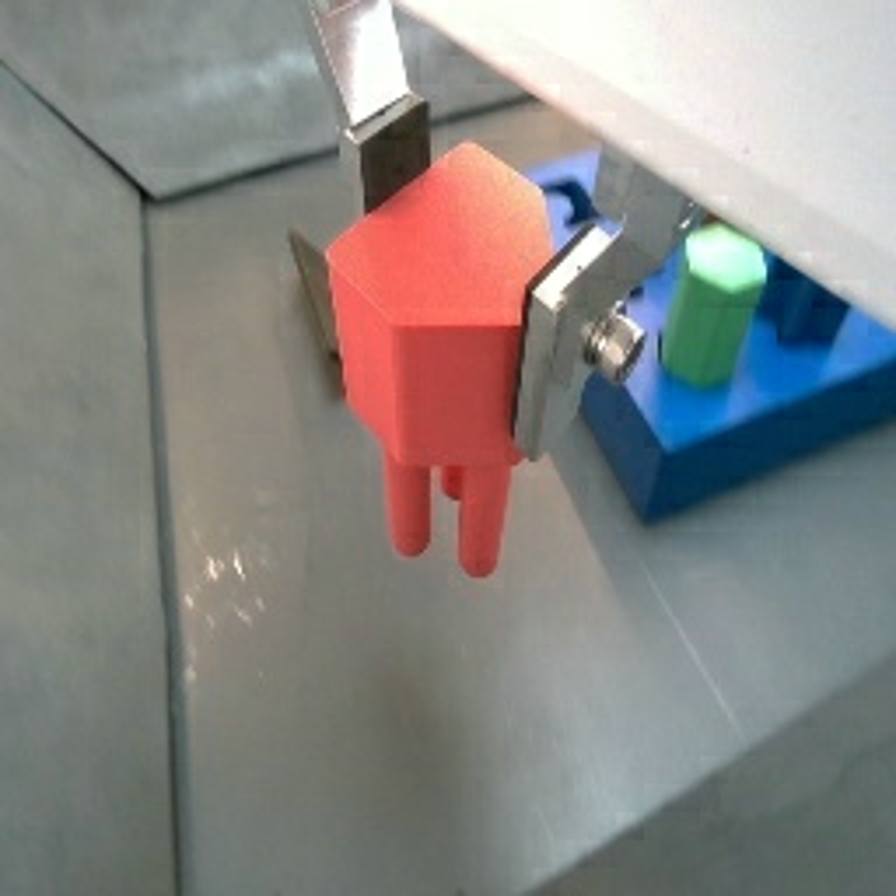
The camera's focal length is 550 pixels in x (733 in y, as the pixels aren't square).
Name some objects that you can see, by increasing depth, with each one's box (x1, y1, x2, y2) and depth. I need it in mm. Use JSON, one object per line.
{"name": "green hexagonal peg", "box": [662, 224, 766, 388], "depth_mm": 265}
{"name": "blue plastic base", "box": [528, 154, 896, 522], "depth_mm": 279}

